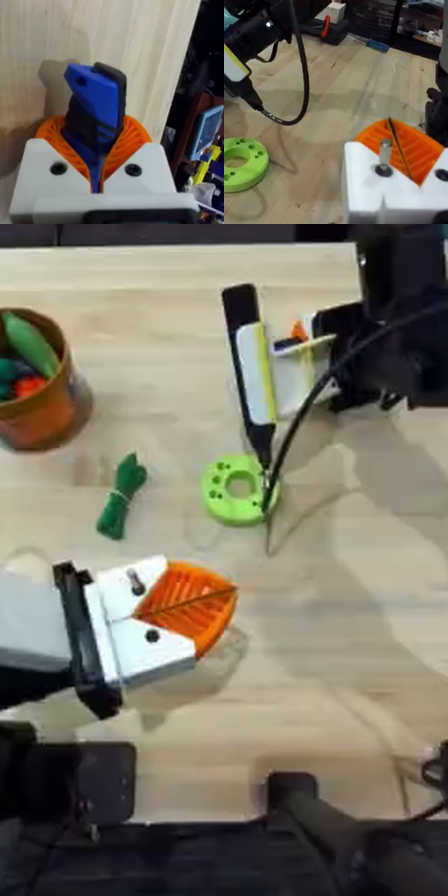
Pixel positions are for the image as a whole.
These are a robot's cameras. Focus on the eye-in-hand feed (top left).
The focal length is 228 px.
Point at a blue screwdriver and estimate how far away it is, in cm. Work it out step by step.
Position in the image: (91, 93)
Opposite edges: (65, 126), (122, 129)
Size in the image = √((122 − 65)² + (129 − 126)²) = 57 px
Physical size ≈ 4.3 cm
Distance = focal length × physical size ÷ size in the image = 228 × 4.3 ÷ 57 = 17.2 cm
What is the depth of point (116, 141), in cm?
16.6
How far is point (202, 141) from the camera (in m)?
1.075
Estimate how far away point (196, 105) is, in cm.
93.4
